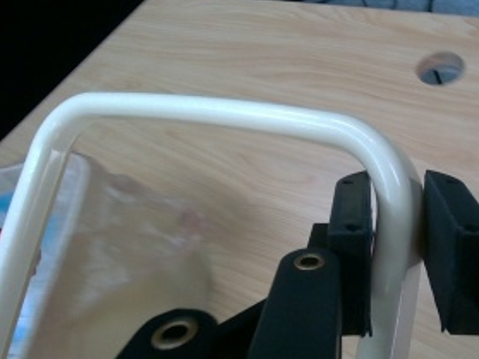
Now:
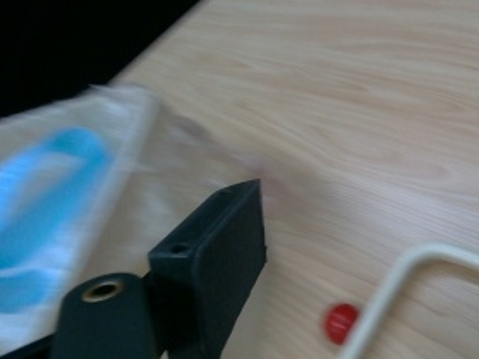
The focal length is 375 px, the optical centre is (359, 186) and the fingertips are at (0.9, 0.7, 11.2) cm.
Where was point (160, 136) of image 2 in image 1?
[99, 198]
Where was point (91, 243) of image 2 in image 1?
[45, 300]
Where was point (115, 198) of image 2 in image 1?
[63, 257]
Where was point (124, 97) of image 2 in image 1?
[67, 163]
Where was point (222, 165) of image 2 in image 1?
[156, 213]
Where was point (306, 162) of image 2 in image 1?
[234, 188]
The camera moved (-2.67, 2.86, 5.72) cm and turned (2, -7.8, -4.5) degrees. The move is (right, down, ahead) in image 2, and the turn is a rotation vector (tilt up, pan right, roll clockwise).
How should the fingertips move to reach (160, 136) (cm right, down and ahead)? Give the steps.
Match in image 1: (99, 198)
Lens distortion: small
Corrected for the turn = (99, 198) rotated by (-2, 7.8, 4.5) degrees = (168, 193)
Disparity in y = 193 − 136 = 57 px
Pixels from centre = 193 − 186 = 7 px
Depth = (focal length × move down − pixels from centre × move ahead) ÷ disparity = (375 × 2.86 − 7 × 5.72) ÷ 57 = (1072.5 − 40.04) ÷ 57 = 1032.46 ÷ 57 = 18.1 cm
Right of the camera = (x − centre x) × depth ÷ focal length = (160 − 359) × 18.1 ÷ 375 = -9.6 cm
Down from the camera = (y − centre y) × depth ÷ focal length = (136 − 186) × 18.1 ÷ 375 = -2.4 cm
From the fingertips = (right, down, depth) − fingertips = (-9.6, -2.4, 18.1) − (0.9, 0.7, 11.2) = (-10.5, -3.1, 6.9) cm
Would the fingertips close on that exact spot? no
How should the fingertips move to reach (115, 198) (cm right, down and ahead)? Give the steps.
Match in image 1: (63, 257)
Lens distortion: small
Corrected for the turn = (63, 257) rotated by (-2, 7.8, 4.5) degrees = (132, 244)
Disparity in y = 244 − 198 = 46 px
Pixels from centre = 244 − 186 = 58 px
Depth = (focal length × move down − pixels from centre × move ahead) ÷ disparity = (375 × 2.86 − 58 × 5.72) ÷ 46 = (1072.5 − 331.76) ÷ 46 = 740.74 ÷ 46 = 16.1 cm
Right of the camera = (x − centre x) × depth ÷ focal length = (115 − 359) × 16.1 ÷ 375 = -10.5 cm
Down from the camera = (y − centre y) × depth ÷ focal length = (198 − 186) × 16.1 ÷ 375 = 0.5 cm
From the fingertips = (right, down, depth) − fingertips = (-10.5, 0.5, 16.1) − (0.9, 0.7, 11.2) = (-11.4, -0.2, 4.9) cm
Would the fingertips close on that exact spot? no
